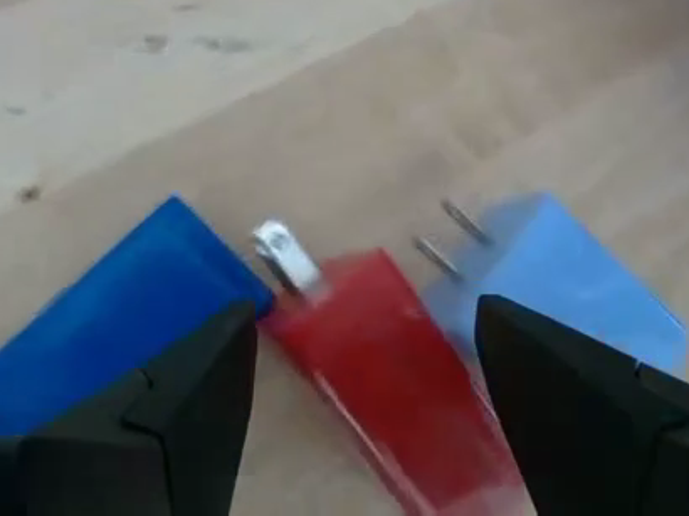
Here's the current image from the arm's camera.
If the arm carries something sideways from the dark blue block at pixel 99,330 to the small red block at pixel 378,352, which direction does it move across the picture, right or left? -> right
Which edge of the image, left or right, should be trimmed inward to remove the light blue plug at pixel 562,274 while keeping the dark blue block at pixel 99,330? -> right
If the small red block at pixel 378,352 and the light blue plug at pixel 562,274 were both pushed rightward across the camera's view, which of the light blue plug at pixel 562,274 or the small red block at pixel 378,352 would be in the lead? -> the light blue plug
